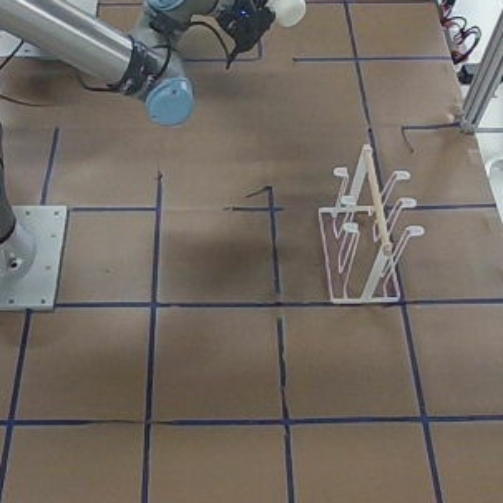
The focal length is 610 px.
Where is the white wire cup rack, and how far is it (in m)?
(359, 271), 1.202 m
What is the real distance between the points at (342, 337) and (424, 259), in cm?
25.1
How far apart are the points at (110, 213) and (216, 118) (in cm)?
36.6
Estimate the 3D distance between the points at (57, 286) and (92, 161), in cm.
34.0
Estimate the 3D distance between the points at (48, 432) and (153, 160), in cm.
65.7
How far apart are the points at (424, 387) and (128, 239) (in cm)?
64.3
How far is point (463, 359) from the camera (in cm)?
111.3
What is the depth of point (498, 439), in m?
1.036
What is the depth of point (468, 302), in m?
1.177
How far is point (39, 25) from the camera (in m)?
0.814
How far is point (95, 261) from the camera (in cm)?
123.2
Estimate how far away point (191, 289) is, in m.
1.196
